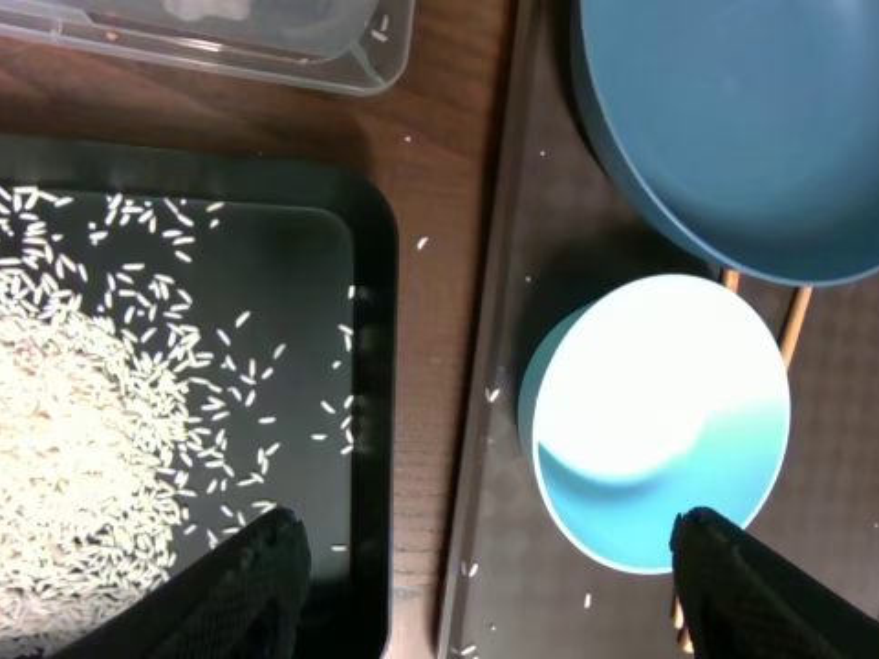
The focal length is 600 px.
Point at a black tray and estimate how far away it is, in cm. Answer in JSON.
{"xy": [301, 244], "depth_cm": 23.0}
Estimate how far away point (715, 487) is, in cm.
26.6
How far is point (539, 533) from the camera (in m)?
0.27
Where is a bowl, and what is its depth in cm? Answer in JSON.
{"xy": [654, 394], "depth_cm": 28.0}
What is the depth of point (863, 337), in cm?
33.0
